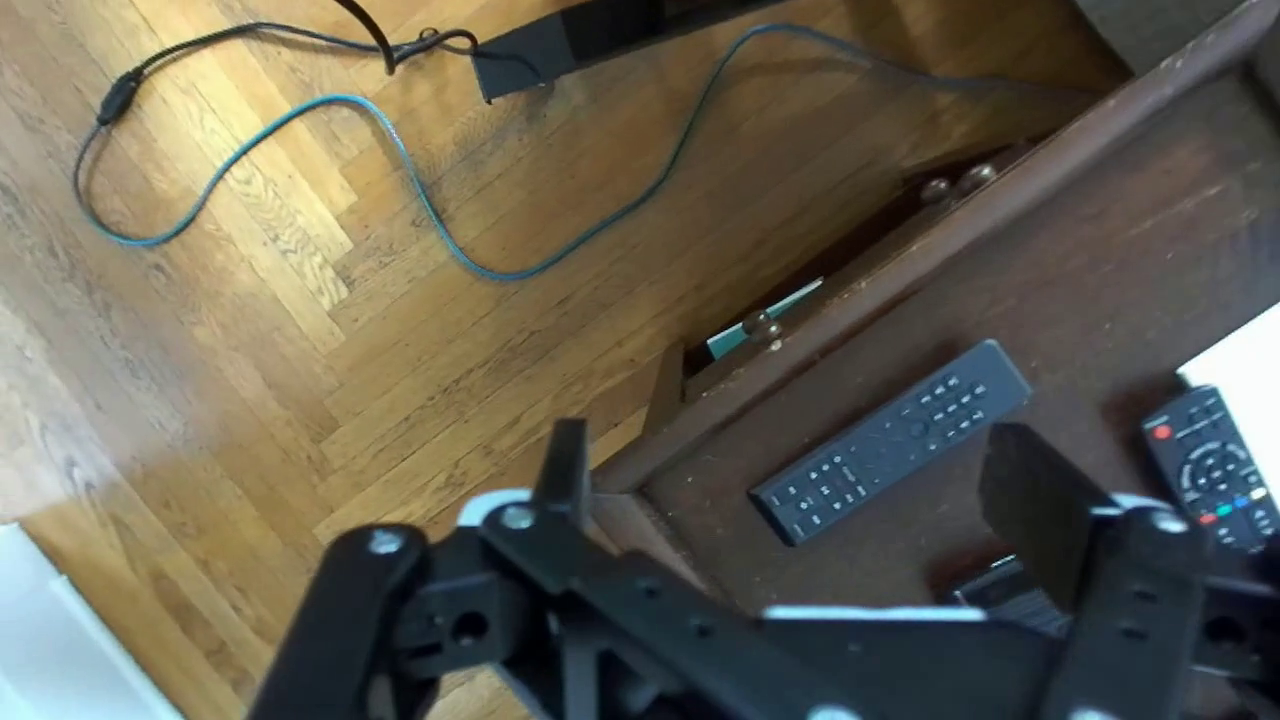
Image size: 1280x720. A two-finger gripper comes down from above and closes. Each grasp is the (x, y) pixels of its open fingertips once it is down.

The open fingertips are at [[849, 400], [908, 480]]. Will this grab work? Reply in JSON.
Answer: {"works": true}

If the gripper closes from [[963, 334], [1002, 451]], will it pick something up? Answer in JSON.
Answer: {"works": false, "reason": "off_balance"}

